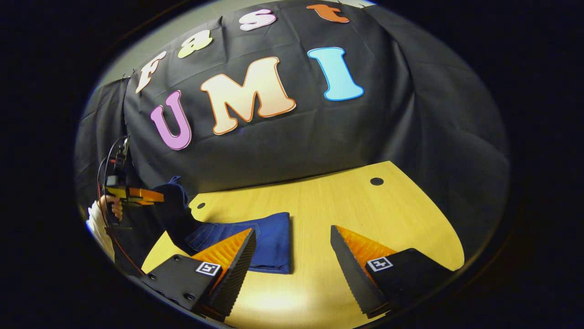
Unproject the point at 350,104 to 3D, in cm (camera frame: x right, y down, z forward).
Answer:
(22.6, -28.1, 48.5)

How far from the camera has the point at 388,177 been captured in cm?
50.1

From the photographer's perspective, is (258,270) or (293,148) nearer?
(258,270)

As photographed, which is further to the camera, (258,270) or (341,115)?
(341,115)

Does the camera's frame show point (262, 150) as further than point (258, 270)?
Yes

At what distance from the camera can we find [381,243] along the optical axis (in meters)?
0.274

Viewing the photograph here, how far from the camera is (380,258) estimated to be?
6.9cm

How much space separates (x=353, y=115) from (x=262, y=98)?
35.9 cm

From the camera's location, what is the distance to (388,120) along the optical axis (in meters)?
0.512

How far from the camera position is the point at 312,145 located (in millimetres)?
563

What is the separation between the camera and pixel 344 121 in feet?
1.696

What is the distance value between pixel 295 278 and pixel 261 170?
492 mm

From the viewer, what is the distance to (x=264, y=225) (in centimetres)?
41.9

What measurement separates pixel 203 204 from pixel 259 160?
409 millimetres

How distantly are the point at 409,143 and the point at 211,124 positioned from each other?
933 millimetres

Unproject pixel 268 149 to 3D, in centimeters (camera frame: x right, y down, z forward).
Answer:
(-9.5, -8.8, 57.3)

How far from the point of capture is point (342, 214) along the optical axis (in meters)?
0.413
